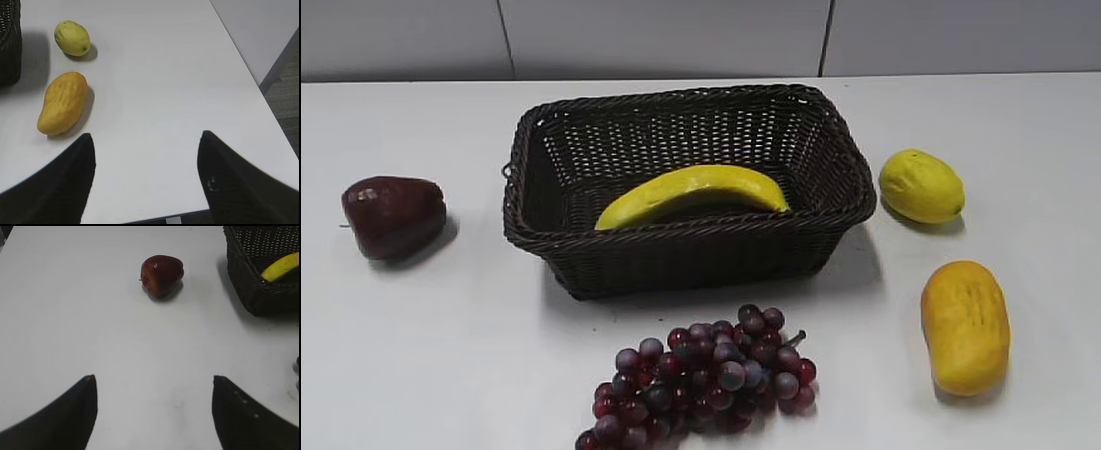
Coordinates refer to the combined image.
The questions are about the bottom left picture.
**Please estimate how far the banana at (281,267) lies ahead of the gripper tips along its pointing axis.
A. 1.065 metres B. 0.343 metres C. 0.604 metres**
B.

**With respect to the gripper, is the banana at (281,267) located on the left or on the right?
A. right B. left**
A.

